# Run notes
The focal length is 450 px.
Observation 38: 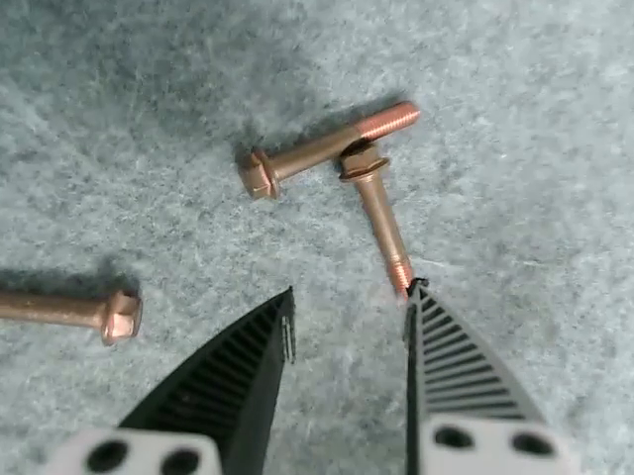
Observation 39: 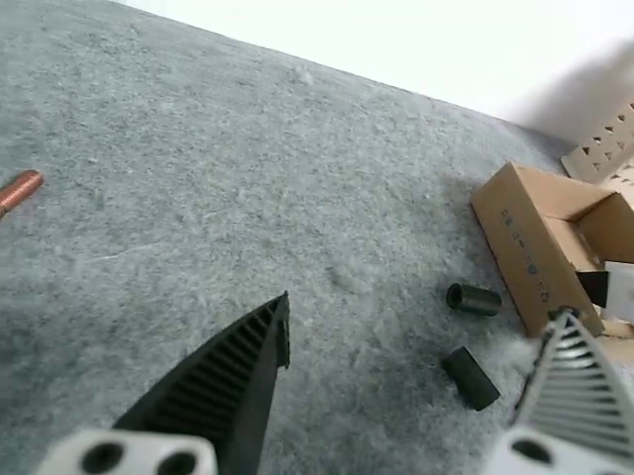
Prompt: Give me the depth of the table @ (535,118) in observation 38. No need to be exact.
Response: About 0.20 m.

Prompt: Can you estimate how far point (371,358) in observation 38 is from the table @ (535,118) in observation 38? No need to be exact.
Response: About 0.13 m.

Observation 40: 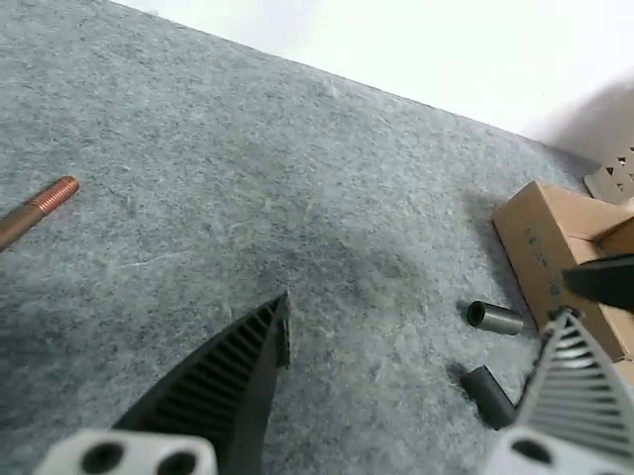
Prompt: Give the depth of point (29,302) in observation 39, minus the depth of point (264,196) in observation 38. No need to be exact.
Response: 0.04 m.

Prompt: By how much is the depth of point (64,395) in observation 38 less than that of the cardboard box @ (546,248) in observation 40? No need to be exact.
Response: 0.18 m.

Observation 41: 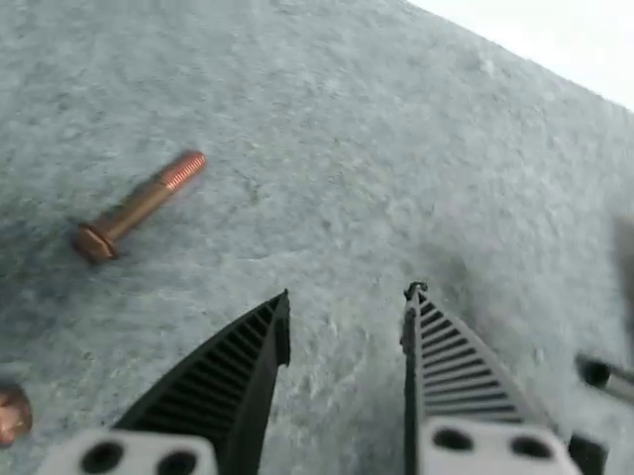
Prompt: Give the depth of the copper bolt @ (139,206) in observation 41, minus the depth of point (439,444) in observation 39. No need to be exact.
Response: -0.04 m.

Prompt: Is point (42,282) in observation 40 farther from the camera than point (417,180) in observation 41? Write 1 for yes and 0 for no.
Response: 0

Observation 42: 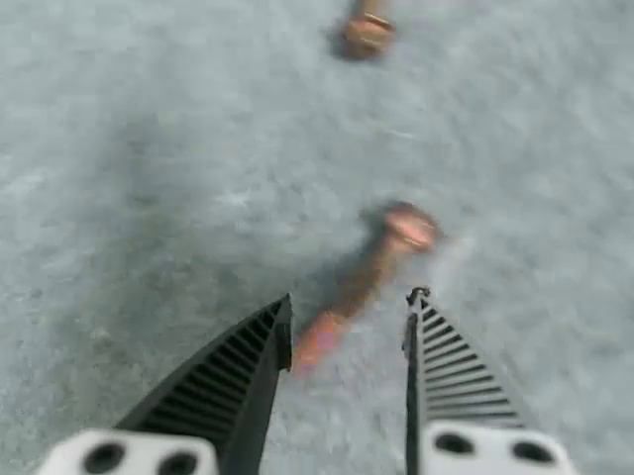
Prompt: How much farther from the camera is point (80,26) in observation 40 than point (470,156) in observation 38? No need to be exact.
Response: 0.13 m.

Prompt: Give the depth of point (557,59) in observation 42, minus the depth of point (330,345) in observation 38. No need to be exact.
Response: -0.04 m.

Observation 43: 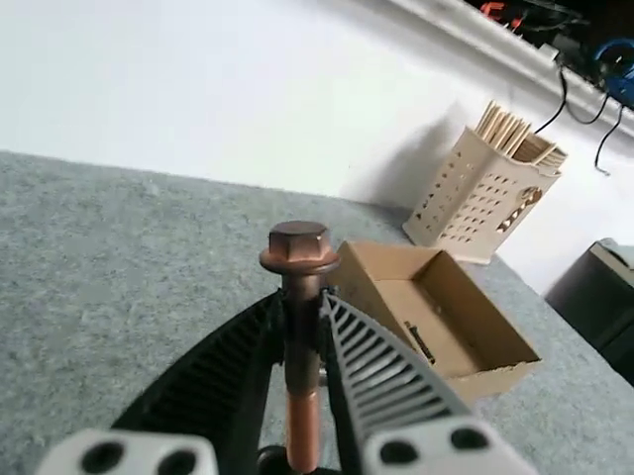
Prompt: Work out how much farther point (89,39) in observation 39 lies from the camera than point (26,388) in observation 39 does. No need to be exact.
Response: About 0.14 m.

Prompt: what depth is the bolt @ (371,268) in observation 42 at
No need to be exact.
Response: About 0.16 m.

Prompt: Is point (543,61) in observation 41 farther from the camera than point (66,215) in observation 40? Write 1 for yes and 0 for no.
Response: 1

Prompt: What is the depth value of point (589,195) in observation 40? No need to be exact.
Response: About 0.53 m.

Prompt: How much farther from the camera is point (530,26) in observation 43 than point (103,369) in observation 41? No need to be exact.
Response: 0.44 m.

